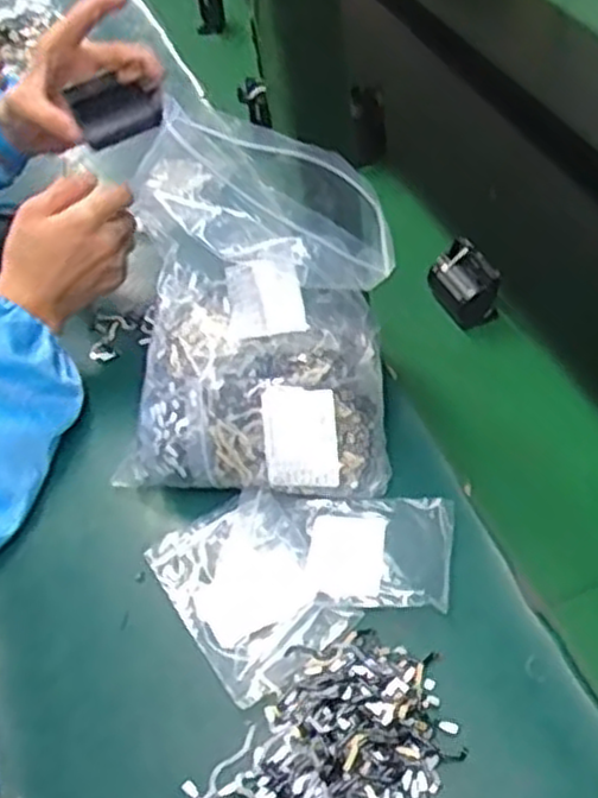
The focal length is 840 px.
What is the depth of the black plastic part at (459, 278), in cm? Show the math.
Endpoints: (440, 255), (494, 318)
True span ≈ 7.4 cm
Span in the image = √((494 - 440)² + (318 - 255)²) = 83 px
Depth = focal length × true span / span in the image = 840 × 7.4 / 83 = 74.9 cm
